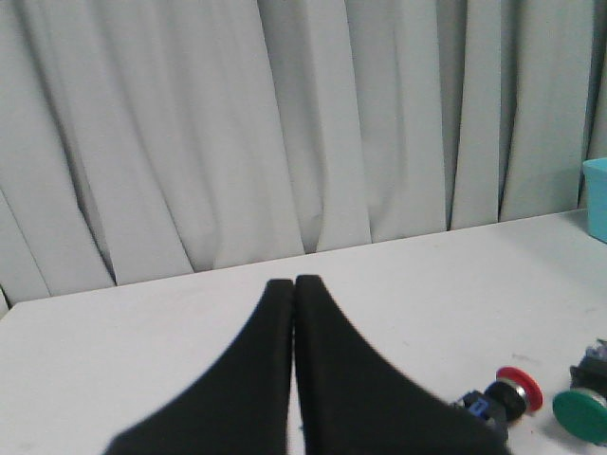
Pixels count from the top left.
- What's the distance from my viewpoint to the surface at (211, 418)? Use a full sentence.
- The distance between the lens and the surface at (211, 418) is 6.1 centimeters.
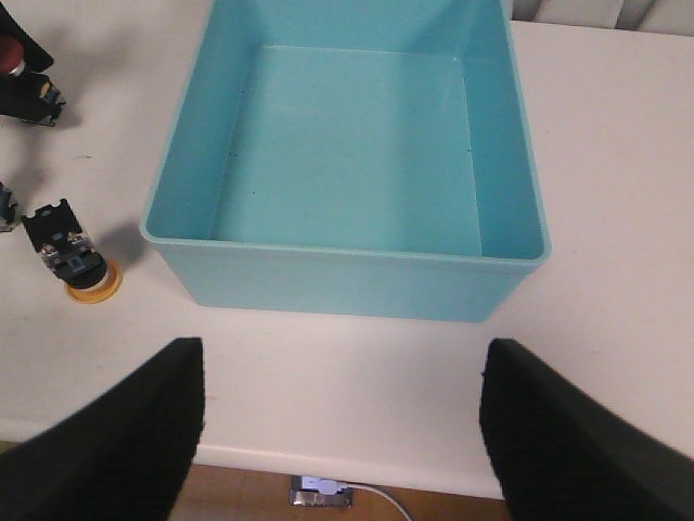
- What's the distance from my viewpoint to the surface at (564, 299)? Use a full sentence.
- The distance between the lens and the surface at (564, 299) is 40.7 centimeters.
